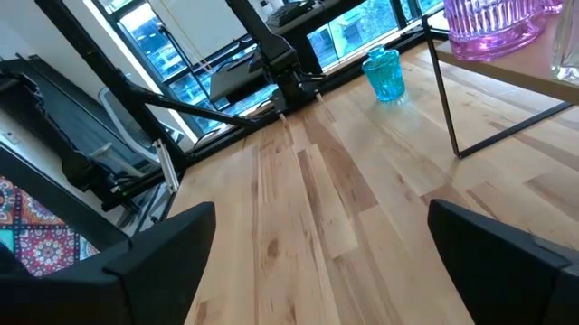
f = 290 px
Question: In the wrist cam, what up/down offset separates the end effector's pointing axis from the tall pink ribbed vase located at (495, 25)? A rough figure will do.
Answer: up 8 cm

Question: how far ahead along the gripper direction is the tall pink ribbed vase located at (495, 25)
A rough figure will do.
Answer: 14 cm

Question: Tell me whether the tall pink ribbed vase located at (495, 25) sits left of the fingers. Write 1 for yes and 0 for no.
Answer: 0

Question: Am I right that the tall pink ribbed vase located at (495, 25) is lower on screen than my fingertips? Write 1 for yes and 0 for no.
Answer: 0

